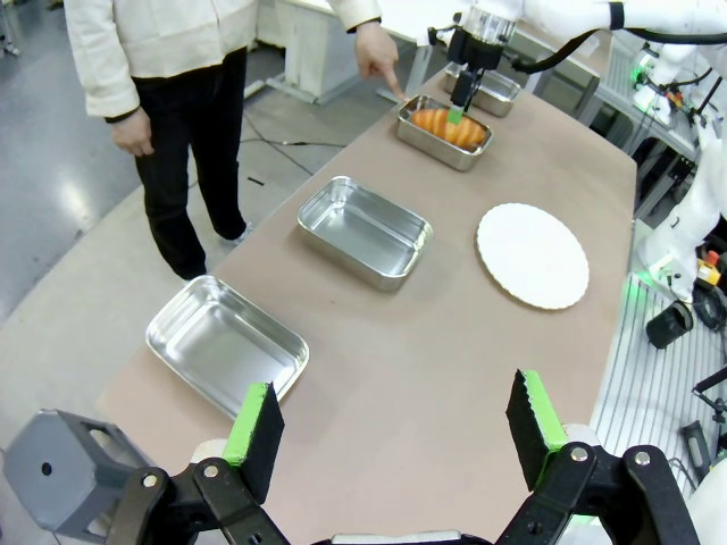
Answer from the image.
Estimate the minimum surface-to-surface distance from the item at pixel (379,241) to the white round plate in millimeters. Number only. 96
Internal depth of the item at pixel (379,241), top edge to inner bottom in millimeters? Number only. 48
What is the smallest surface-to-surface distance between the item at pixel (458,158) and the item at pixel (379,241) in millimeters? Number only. 192
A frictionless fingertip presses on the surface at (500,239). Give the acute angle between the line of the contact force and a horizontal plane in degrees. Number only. 83
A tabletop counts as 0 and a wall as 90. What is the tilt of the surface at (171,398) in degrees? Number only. 0
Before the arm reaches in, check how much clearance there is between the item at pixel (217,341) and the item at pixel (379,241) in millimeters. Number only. 127
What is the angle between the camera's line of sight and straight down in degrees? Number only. 34
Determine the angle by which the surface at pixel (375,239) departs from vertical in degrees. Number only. 85
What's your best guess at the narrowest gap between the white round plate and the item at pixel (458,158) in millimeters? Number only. 90
